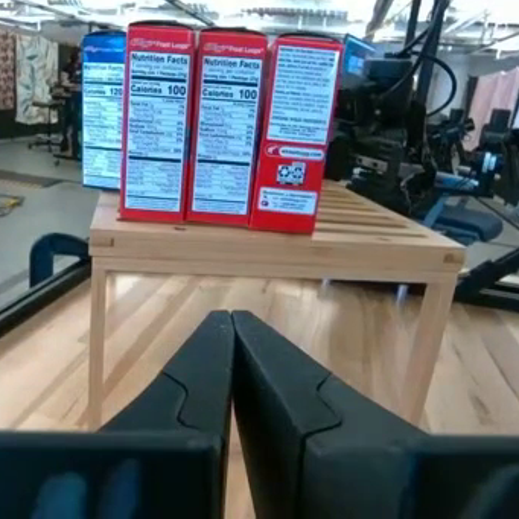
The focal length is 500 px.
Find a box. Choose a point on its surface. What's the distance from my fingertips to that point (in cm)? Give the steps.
Where the fingertips would meet: at (236, 336), depth ≈ 11.0 cm
Box: at (233, 47), depth ≈ 29.2 cm
Forward = object depth − fingertip depth = 29.2 − 11.0 = 18.2 cm
Right of the fingertips ≈ 1.5 cm
Down from the fingertips ≈ -13.9 cm
Total distance = √(forward² + right² + down²) = √(18.2² + 1.5² + (-13.9)²) = 22.9 cm
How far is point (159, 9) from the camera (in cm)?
438.5
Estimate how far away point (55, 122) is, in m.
4.885
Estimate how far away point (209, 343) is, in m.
0.086
